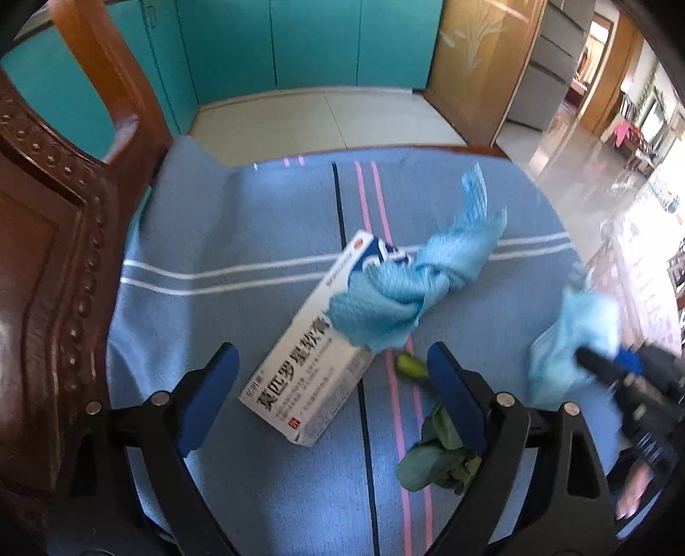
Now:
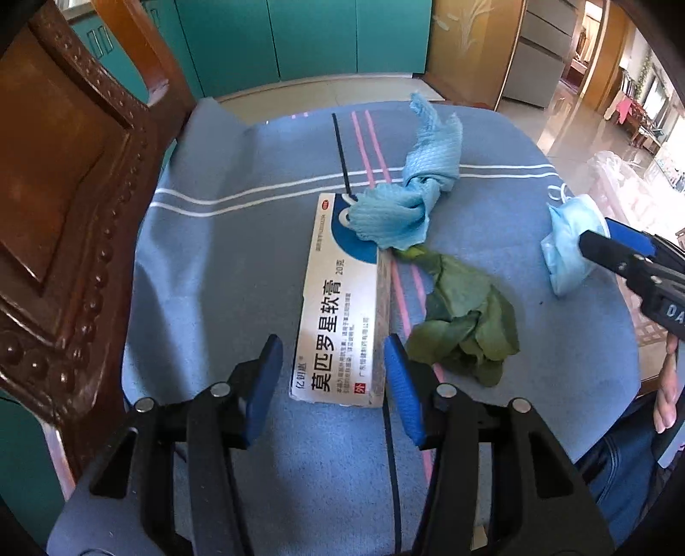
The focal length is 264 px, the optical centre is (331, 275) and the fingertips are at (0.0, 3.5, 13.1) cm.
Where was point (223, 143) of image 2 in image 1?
[202, 195]
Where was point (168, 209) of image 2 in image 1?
[140, 287]
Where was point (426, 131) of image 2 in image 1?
[466, 217]
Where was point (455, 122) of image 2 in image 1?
[501, 220]
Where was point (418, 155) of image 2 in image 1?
[444, 241]
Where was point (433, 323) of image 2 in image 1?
[427, 449]
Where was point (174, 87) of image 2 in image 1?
[145, 124]
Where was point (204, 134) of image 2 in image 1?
[180, 185]
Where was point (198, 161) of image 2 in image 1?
[172, 222]
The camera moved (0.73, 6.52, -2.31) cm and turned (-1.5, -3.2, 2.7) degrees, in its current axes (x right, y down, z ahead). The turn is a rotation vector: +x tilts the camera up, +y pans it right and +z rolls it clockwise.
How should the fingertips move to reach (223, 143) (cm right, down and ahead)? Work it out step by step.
Same point in image 1: (202, 195)
Lens distortion: too large to triangulate
Estimated depth: about 22.1 cm
Right of the camera: about -10.7 cm
Down from the camera: about -13.1 cm
Offset = (right, down, depth) - fingertips = (-10.7, -13.1, 22.1) - (0.0, 3.5, 13.1) = (-10.7, -16.6, 9.0) cm
Is that point where the fingertips would close? no
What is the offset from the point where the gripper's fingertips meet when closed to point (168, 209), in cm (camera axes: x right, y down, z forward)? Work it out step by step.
Same point in image 1: (140, 287)
Lens distortion: too large to triangulate
Estimated depth: about 18.4 cm
Right of the camera: about -13.5 cm
Down from the camera: about -5.5 cm
Offset = (right, down, depth) - fingertips = (-13.5, -5.5, 18.4) - (0.0, 3.5, 13.1) = (-13.5, -9.0, 5.3) cm
Is that point where the fingertips would close? no
